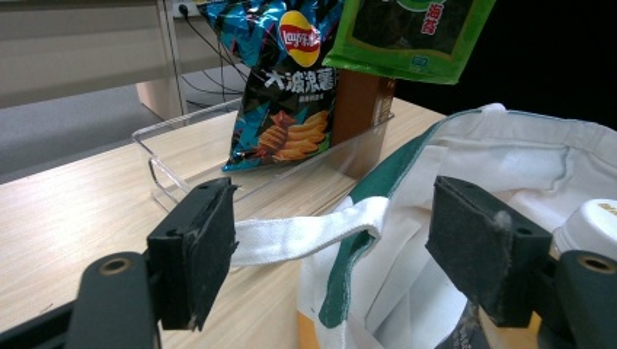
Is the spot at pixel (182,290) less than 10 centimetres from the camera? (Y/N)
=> Y
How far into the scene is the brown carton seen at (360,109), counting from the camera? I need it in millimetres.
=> 352 millimetres
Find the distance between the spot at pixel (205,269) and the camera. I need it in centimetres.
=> 7.7 centimetres
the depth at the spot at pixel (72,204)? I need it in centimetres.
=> 33.3 centimetres
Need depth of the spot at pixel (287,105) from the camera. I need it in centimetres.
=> 33.9 centimetres
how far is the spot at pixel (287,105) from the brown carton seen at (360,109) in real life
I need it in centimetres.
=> 8.1 centimetres
